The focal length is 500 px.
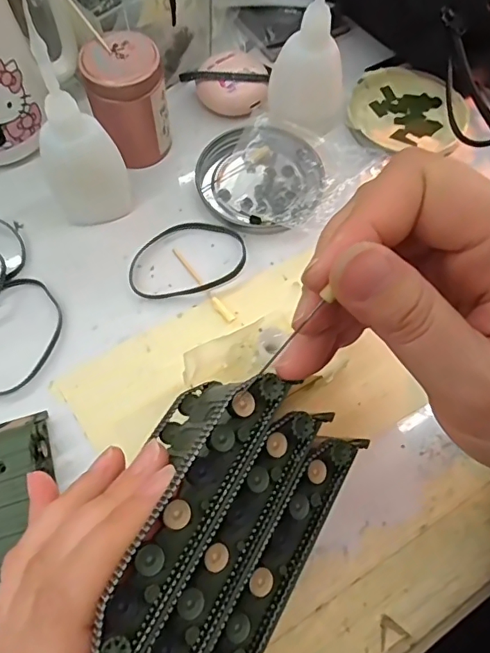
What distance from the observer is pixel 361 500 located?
244 mm

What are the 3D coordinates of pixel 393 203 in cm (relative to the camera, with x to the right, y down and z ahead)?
(4.0, -3.3, 13.4)

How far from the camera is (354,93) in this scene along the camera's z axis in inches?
13.69

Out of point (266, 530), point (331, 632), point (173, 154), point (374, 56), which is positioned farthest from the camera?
point (374, 56)

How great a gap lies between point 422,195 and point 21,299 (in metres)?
0.230

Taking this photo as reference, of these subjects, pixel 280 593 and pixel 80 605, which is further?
pixel 280 593

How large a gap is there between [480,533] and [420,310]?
162 mm

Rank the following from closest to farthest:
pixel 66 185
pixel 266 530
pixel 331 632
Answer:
pixel 266 530, pixel 331 632, pixel 66 185

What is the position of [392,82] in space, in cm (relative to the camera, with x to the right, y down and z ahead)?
(10.5, -17.4, 35.7)

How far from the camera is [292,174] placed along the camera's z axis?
324 millimetres

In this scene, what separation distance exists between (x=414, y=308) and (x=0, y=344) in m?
0.227

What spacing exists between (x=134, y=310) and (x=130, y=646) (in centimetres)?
18.5

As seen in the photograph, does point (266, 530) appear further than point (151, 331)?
No

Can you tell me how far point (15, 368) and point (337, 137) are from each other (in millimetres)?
246

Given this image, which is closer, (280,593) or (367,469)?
(280,593)

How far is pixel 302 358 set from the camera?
0.164 meters

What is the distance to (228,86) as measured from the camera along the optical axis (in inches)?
12.90

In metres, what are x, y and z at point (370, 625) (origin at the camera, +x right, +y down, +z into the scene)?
(0.056, 0.133, 0.223)

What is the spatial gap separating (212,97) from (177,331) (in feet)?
0.540

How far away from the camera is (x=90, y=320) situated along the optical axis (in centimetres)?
28.0

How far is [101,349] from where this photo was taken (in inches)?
10.81

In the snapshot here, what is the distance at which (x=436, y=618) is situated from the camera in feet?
0.740

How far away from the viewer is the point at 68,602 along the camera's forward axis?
0.126 metres
